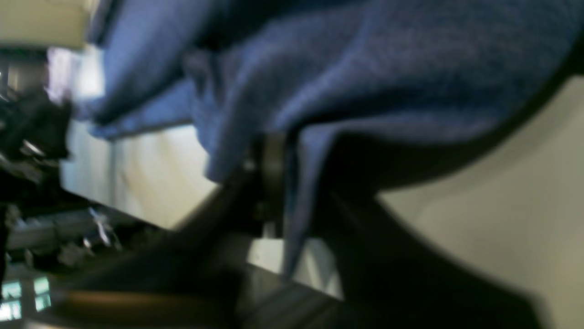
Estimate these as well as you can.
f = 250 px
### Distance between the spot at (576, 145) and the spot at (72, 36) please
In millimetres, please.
483 mm

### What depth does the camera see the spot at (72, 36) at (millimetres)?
328 mm

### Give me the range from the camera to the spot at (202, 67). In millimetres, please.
163 mm

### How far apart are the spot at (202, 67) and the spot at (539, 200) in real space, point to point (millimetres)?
176 mm

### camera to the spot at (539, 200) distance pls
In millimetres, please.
74 mm

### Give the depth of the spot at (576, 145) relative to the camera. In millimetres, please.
68 mm

